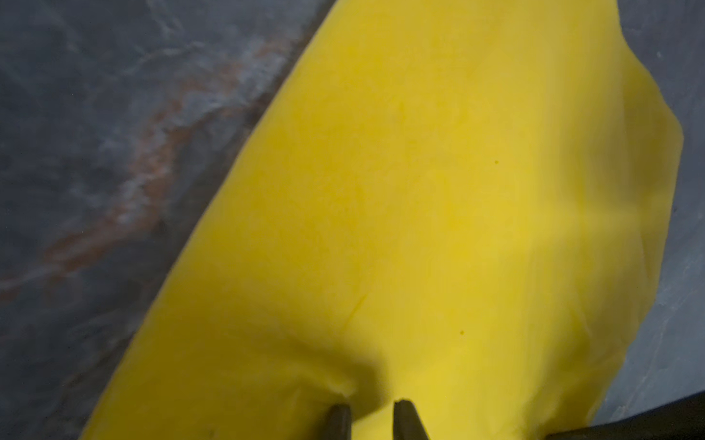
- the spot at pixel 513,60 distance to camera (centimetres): 10.0
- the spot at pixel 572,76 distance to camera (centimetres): 11.6
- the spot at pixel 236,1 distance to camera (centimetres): 6.8
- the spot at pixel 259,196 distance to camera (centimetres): 7.4
